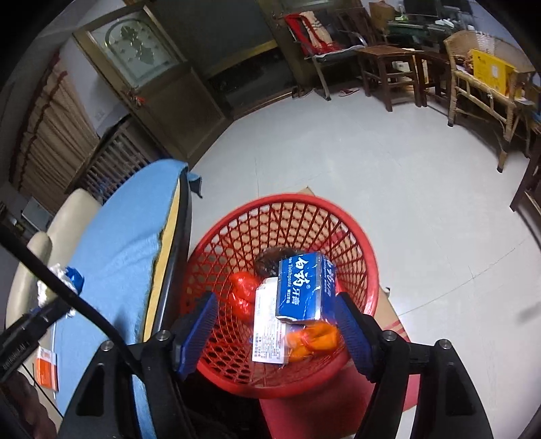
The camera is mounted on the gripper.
Estimate the camera's range to the blue toothpaste box at x=304, y=286. Use centimetres.
I'd estimate 24.4 cm.
Which of the point at x=235, y=240 and the white leaflet at x=266, y=324 is at the front, depth-wise?
The white leaflet at x=266, y=324, I think.
what depth is the point at x=403, y=302 at
Use centimetres.
60.1 cm or so.
Measure the straight-line distance from the point at x=285, y=267 to the white leaflet at x=266, y=324. Use centimetres.
I get 7.9 cm.
Estimate the extra distance from the camera to the point at x=363, y=213 compared with the point at x=330, y=395. Use centimetres.
The point at x=363, y=213 is 64.8 cm farther back.
Depth of the point at x=285, y=267 from the viewer in centimetres?
26.9 cm or so.
Next, the distance between the point at x=363, y=213 and the blue toothpaste box at x=304, y=286. Use centimetres.
Best guess: 73.7 cm.
